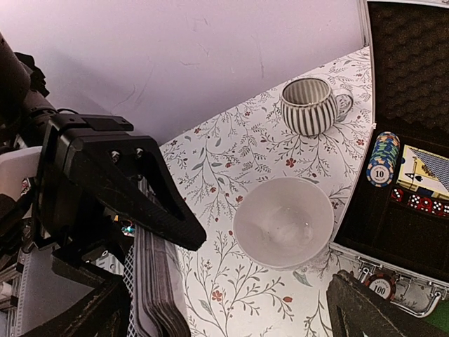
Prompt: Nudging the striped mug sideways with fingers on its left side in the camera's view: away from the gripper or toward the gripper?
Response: Away from the gripper.

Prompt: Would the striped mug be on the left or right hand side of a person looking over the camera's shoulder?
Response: Right.

